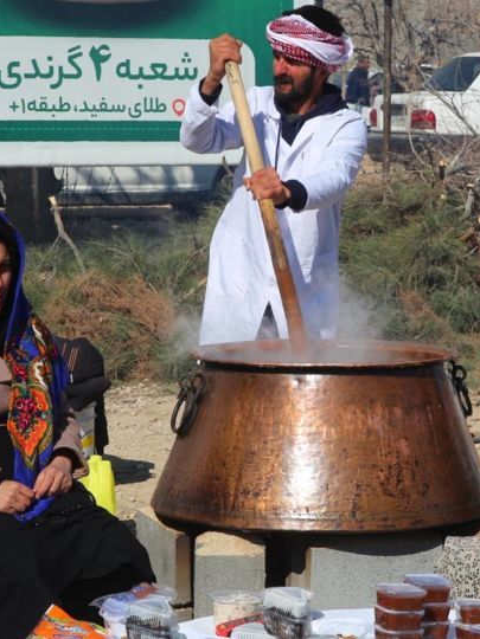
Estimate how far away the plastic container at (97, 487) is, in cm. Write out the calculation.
Edges: (93, 454), (115, 515)
Physical size ~ 22.6 cm
Apparent size = sqrt((115 - 93)**2 + (515 - 454)**2) = 65 px
Focal length ~ 1430 px
Depth = focal length * physical size / apparent size = 1430 * 22.6 / 65 = 497.2 cm
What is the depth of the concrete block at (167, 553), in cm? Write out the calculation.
Edges: (142, 509), (187, 609)
Physical size ~ 30.6 cm
Apparent size = sqrt((187 - 142)**2 + (609 - 509)**2) = 110 px
Depth = focal length * physical size / apparent size = 1430 * 30.6 / 110 = 397.8 cm
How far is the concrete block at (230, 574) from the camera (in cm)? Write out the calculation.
Edges: (208, 532), (208, 615)
Physical size ~ 22.7 cm
Apparent size = 615 - 532 = 83 px
Depth = focal length * physical size / apparent size = 1430 * 22.7 / 83 = 391.1 cm
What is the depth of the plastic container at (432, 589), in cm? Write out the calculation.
Edges: (404, 582), (449, 582)
Physical size ~ 9.4 cm
Apparent size = 449 - 404 = 45 px
Depth = focal length * physical size / apparent size = 1430 * 9.4 / 45 = 298.7 cm
